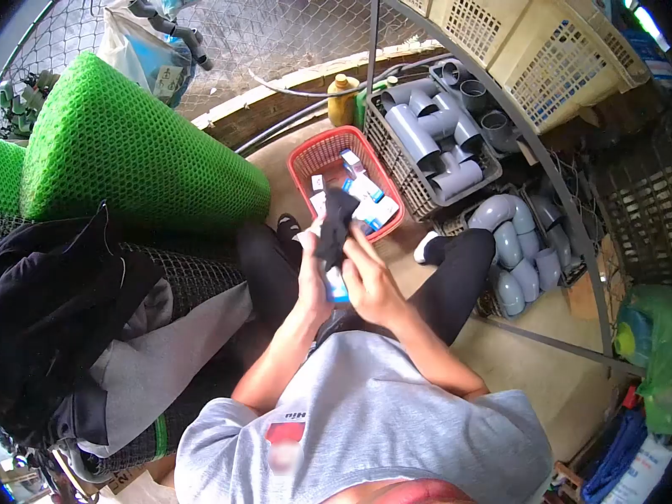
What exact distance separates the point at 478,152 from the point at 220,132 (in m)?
1.159

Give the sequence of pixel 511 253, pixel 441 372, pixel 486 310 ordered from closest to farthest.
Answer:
pixel 441 372, pixel 511 253, pixel 486 310

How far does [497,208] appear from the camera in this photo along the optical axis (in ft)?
2.588

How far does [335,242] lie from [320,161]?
0.856m

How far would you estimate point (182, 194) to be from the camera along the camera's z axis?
0.646 metres

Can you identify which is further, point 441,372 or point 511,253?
point 511,253

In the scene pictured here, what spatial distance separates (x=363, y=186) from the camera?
39.55 inches

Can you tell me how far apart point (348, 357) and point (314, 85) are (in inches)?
45.74

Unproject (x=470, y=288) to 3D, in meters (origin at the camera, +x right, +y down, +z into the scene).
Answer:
(0.336, 0.091, 0.580)

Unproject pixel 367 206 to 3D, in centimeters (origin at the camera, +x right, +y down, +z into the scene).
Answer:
(11.8, -16.7, 94.7)

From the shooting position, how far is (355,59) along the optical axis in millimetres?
1006

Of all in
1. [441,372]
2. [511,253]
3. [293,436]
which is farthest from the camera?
[511,253]

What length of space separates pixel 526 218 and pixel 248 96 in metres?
1.311

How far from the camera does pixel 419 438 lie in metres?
0.199

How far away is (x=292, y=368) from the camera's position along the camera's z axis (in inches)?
15.57

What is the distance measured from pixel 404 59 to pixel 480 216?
873 millimetres

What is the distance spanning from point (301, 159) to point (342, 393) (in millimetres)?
923

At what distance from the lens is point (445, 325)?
59.0cm

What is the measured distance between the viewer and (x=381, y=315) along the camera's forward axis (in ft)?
1.197

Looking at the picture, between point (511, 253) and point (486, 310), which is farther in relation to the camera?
point (486, 310)

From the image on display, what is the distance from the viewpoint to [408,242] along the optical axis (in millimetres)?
1119

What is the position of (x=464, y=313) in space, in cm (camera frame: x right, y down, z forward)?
(32.0, 15.1, 57.5)
